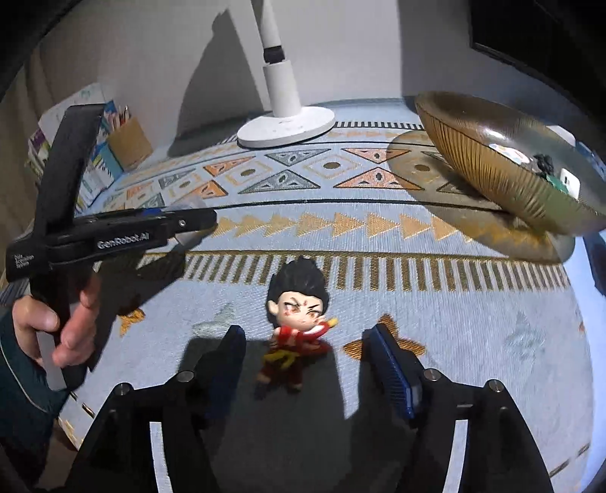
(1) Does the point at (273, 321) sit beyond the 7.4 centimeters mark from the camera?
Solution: yes
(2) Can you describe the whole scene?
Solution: A small figure with spiky black hair stands on a patterned tablecloth, in front of the two dark jaws of a gripper. A hand on the left holds a black device, and a large ribbed bowl with small items in it sits on the right. Behind them are a white round-based stand, some books and a brown container of pens against a pale wall.
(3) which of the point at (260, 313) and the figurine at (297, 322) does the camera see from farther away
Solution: the point at (260, 313)
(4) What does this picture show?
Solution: It shows a tabletop with a small cartoon-style figure between the jaws of a black gripper, while a hand holds another black device on the left.
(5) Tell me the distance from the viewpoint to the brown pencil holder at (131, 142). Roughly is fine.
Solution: 38 centimeters
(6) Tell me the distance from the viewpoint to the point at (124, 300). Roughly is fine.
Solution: 17 centimeters
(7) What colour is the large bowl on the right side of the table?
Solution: The large bowl is gold.
